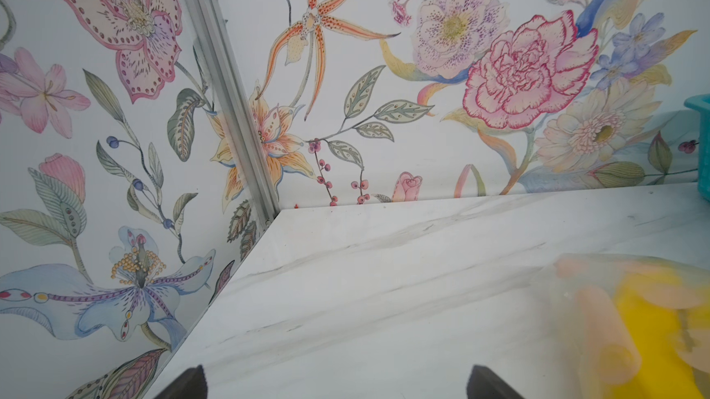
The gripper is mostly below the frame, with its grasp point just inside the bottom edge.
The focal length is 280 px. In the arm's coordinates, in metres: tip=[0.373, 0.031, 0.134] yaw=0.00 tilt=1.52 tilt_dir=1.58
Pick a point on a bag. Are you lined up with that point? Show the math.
Bag: at (612, 328)
Going straight down, the gripper lands: below the image
Error right in the image ≈ 0.142 m
Error up in the image ≈ 0.045 m
Image right, in the arm's axes = (cos(yaw), sin(yaw)) = (cos(0.00), sin(0.00)) = (1.000, 0.000)
Image up, in the arm's axes = (-sin(yaw), cos(yaw)) = (0.000, 1.000)
Move = error right · image right + error up · image up = 0.142 · (1.000, 0.000) + 0.045 · (0.000, 1.000) = (0.142, 0.045) m
New position = tip + move = (0.373, 0.031) + (0.142, 0.045) = (0.515, 0.076) m
Distance to move = √(0.142² + 0.045²) = 0.149 m
Lined up (within 0.02 m)? 0.149 ≥ 0.02, so no
